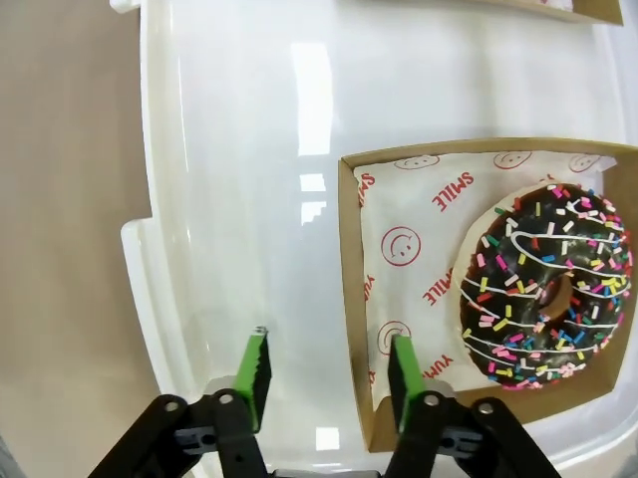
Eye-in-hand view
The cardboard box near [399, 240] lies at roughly 0.155 m from the camera.
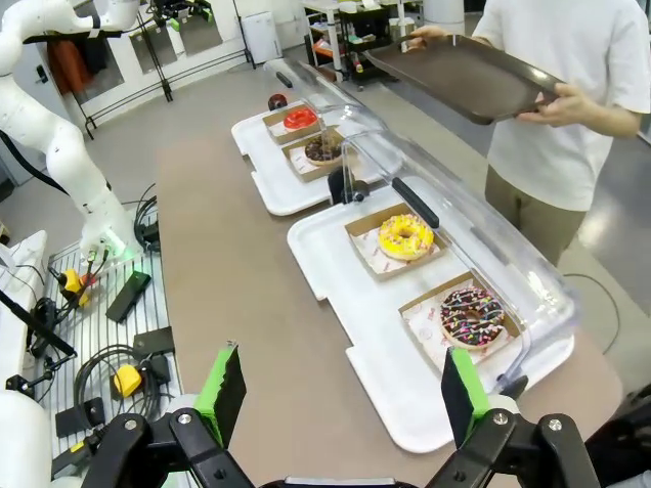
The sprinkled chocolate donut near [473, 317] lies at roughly 0.488 m from the camera.
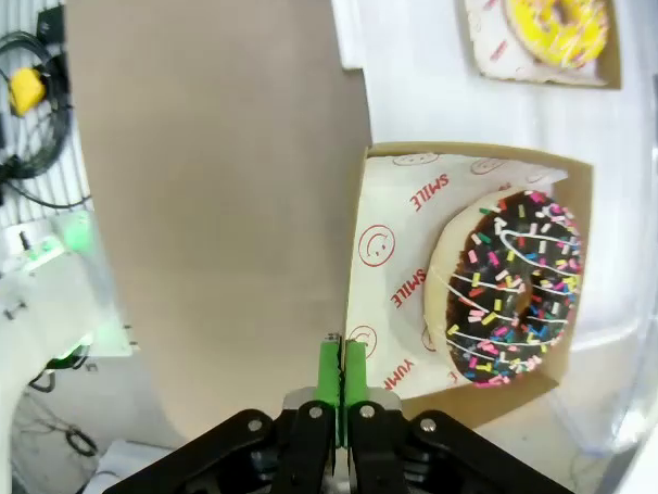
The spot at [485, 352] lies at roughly 0.152 m from the camera.
